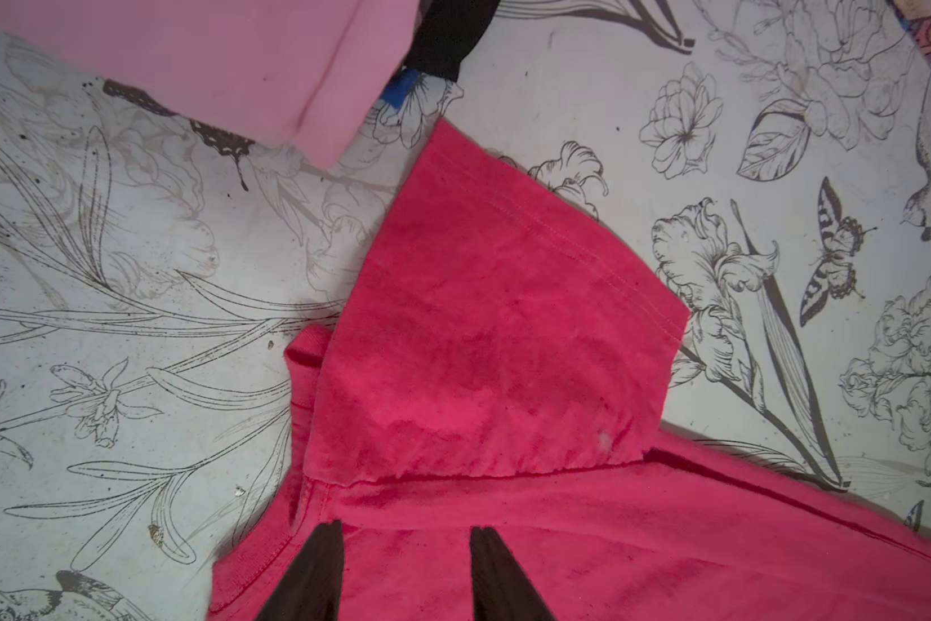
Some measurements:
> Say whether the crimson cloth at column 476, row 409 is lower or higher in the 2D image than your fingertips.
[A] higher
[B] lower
[A] higher
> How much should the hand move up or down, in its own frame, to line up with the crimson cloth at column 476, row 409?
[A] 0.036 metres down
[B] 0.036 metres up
[A] 0.036 metres down
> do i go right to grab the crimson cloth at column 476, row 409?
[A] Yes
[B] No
[A] Yes
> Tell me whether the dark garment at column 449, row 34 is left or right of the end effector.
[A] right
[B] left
[A] right
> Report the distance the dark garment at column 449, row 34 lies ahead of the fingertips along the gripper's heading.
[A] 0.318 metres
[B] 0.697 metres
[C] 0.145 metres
[C] 0.145 metres
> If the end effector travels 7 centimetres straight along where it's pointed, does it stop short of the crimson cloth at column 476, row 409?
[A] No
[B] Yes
[B] Yes
